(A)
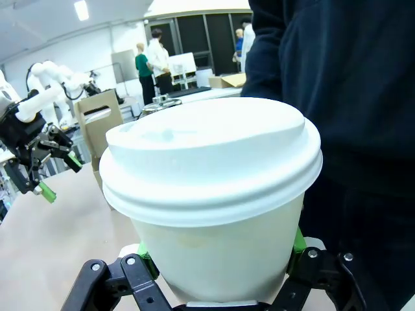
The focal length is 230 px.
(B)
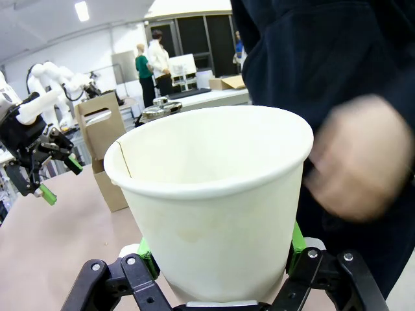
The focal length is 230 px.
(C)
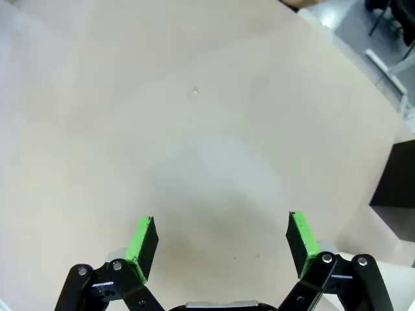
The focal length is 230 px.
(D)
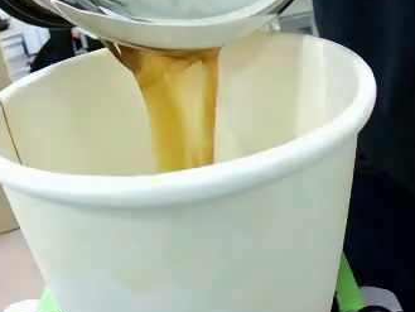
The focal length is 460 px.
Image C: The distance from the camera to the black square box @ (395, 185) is 0.24 m.
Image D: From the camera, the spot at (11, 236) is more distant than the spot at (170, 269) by 0.36 m.
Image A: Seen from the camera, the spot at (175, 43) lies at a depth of 5.87 m.
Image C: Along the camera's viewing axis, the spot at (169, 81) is 0.25 m out.
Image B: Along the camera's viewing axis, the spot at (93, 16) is 3.90 m out.
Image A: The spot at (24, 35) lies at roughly 3.18 m from the camera.
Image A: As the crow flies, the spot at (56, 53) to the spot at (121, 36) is 1.78 m.
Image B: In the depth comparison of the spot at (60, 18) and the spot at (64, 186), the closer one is the spot at (64, 186).
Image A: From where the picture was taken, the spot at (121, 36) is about 5.28 m away.
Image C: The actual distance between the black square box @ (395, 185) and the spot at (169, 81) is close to 0.32 m.
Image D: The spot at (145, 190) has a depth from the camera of 0.07 m.
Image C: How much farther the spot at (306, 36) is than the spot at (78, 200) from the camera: 0.05 m.
